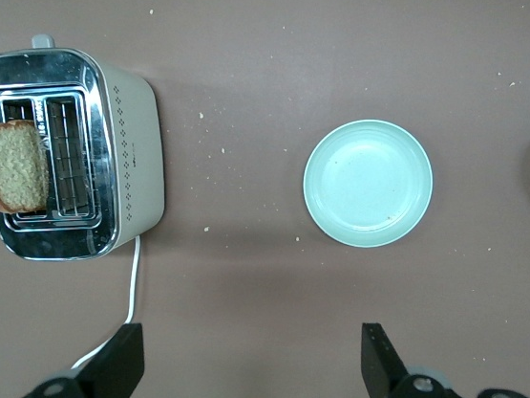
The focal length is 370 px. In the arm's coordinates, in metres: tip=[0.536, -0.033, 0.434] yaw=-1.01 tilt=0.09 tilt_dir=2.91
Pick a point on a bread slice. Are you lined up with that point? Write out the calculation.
Bread slice: at (10, 152)
Where the gripper would land: (288, 188)
Error right in the image ≈ -0.300 m
Error up in the image ≈ 0.073 m
Image right, in the arm's axes = (cos(yaw), sin(yaw)) = (cos(-1.01), sin(-1.01)) = (0.532, -0.847)
Image up, in the arm's axes = (-sin(yaw), cos(yaw)) = (0.847, 0.532)
Move = error right × image right + error up × image up = -0.300 × (0.532, -0.847) + 0.073 × (0.847, 0.532) = (-0.098, 0.293) m
New position = tip + move = (0.536, -0.033) + (-0.098, 0.293) = (0.438, 0.260) m
Length of the move = √((-0.098)² + 0.293²) = 0.309 m
Lined up (within 0.02 m)? 0.309 ≥ 0.02, so no
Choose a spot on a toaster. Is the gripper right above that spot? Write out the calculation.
Toaster: at (93, 110)
Where the gripper would land: (288, 188)
Error right in the image ≈ -0.212 m
Error up in the image ≈ 0.117 m
Image right, in the arm's axes = (cos(yaw), sin(yaw)) = (cos(-1.01), sin(-1.01)) = (0.532, -0.847)
Image up, in the arm's axes = (-sin(yaw), cos(yaw)) = (0.847, 0.532)
Move = error right × image right + error up × image up = -0.212 × (0.532, -0.847) + 0.117 × (0.847, 0.532) = (-0.014, 0.242) m
New position = tip + move = (0.536, -0.033) + (-0.014, 0.242) = (0.522, 0.209) m
Length of the move = √((-0.014)² + 0.242²) = 0.242 m
Lined up (within 0.02 m)? 0.242 ≥ 0.02, so no
